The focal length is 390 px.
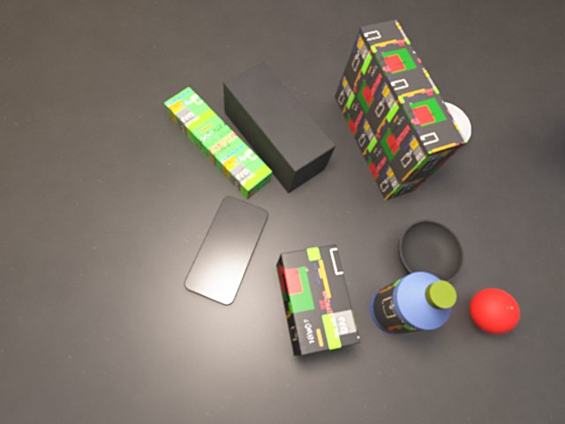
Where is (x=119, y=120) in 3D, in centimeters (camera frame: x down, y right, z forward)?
(-14.7, -26.1, 62.7)

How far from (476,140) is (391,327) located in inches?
15.04

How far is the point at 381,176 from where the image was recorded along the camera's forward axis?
0.613m

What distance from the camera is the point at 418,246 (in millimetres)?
602

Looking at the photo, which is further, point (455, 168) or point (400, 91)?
point (455, 168)

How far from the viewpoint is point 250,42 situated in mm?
711

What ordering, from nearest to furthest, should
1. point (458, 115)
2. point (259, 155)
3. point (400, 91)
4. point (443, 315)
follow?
point (443, 315), point (400, 91), point (259, 155), point (458, 115)

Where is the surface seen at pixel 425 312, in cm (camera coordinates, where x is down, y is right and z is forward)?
(11.4, 16.3, 44.5)

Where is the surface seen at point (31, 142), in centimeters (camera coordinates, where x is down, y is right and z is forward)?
(-10.6, -38.4, 59.8)

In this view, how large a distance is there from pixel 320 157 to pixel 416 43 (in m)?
0.374

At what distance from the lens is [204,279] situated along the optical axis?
54.5 centimetres

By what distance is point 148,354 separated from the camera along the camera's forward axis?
512mm

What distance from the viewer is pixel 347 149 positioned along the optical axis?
65.4cm

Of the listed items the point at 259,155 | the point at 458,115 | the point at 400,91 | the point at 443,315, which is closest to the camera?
the point at 443,315

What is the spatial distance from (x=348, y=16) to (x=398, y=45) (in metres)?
0.270

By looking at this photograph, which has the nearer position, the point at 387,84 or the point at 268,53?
the point at 387,84

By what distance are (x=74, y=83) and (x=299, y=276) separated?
48.8 centimetres

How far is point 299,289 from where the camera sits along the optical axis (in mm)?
494

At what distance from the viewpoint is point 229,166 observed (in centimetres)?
57.9

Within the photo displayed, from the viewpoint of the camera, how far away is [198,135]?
0.591 metres

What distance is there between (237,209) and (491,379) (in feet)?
1.424

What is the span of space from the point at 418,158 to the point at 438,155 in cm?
2.4

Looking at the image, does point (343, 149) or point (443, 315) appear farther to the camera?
point (343, 149)
